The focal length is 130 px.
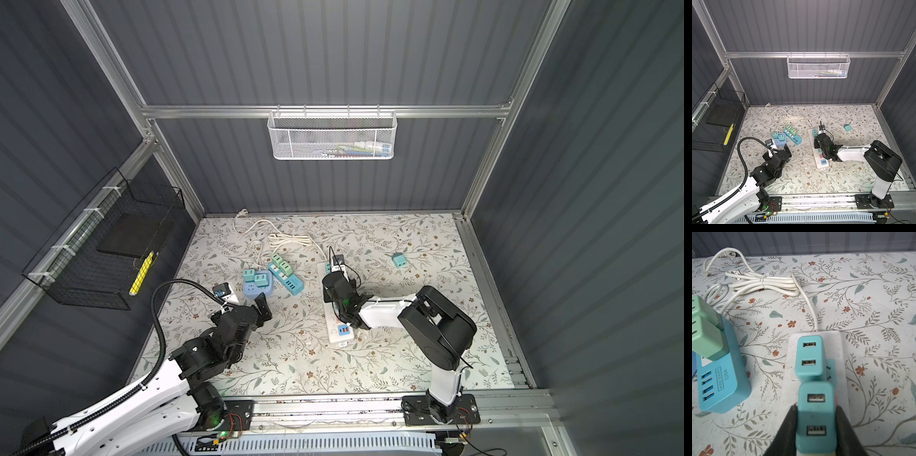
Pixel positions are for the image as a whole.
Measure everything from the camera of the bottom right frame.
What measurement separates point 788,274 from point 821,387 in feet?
1.02

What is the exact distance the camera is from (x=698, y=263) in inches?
18.17

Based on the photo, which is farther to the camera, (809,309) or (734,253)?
(734,253)

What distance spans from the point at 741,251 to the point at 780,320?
1.270ft

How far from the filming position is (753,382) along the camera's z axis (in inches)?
7.93

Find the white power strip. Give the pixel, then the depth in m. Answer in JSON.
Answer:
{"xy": [789, 387], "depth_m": 0.158}

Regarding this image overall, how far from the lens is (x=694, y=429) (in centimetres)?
18.7

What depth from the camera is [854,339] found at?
197mm

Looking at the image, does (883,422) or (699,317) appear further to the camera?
(699,317)

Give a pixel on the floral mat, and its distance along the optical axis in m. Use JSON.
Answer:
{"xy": [915, 309], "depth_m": 0.198}

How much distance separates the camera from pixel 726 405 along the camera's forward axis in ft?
0.58

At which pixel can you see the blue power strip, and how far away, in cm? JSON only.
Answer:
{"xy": [722, 387], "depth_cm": 17.3}

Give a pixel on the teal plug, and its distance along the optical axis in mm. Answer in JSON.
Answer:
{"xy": [815, 425], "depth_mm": 80}

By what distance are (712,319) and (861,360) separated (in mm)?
231

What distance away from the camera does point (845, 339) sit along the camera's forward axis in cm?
20.1

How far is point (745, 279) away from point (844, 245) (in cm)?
28.7

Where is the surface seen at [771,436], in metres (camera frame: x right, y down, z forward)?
(-0.038, 0.106, 0.160)

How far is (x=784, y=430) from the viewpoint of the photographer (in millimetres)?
70

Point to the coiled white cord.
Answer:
(764, 282)

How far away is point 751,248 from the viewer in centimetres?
44.8

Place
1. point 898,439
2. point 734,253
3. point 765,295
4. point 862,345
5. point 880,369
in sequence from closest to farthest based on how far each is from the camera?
1. point 898,439
2. point 880,369
3. point 862,345
4. point 765,295
5. point 734,253

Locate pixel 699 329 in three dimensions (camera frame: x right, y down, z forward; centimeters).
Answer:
(-12.5, -1.6, 16.5)
